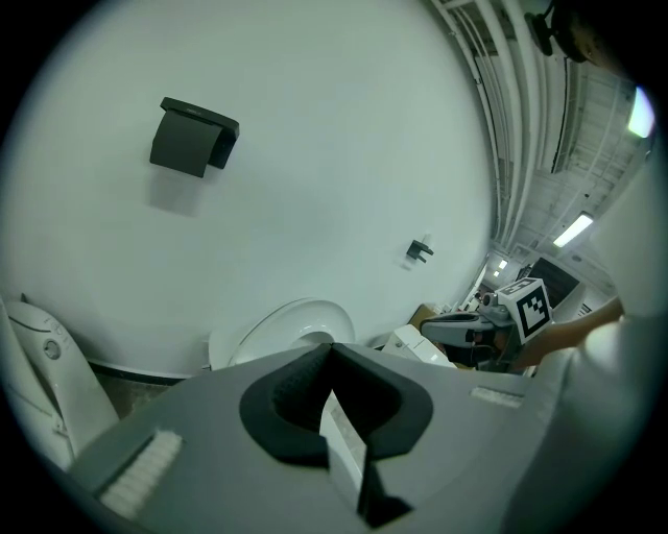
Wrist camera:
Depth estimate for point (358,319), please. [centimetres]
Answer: 99.0
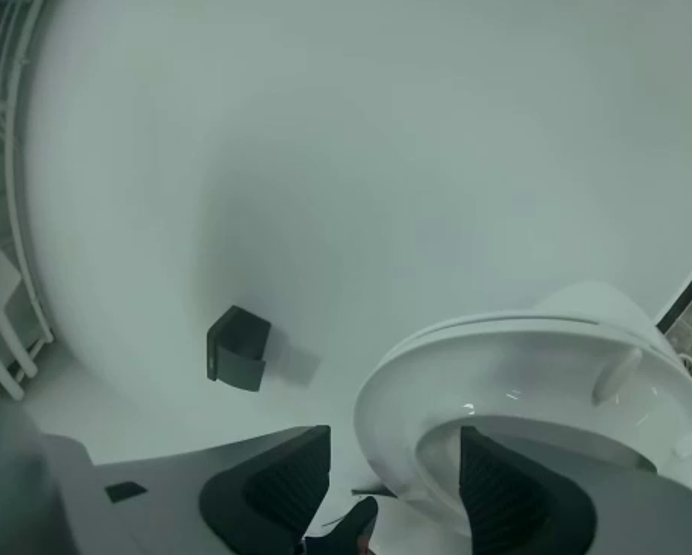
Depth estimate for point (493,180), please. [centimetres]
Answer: 31.5
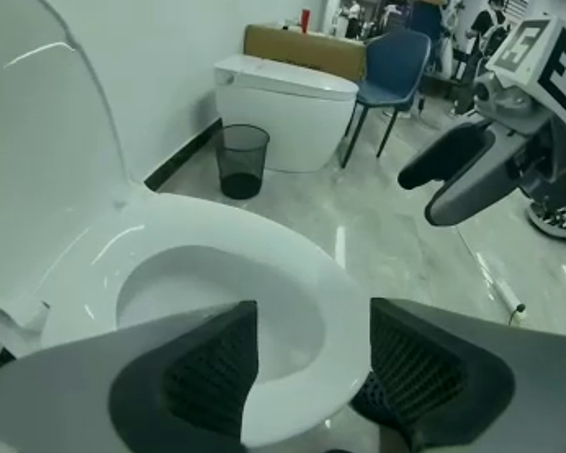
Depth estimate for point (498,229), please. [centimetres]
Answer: 105.2
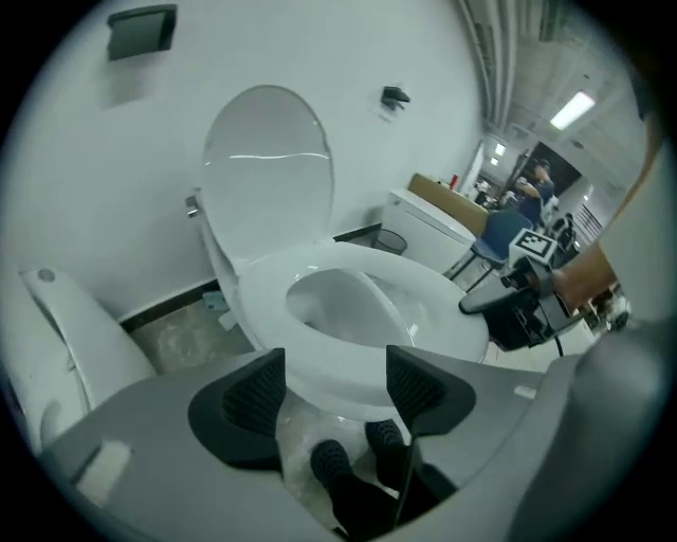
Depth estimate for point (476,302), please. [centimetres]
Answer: 15.9
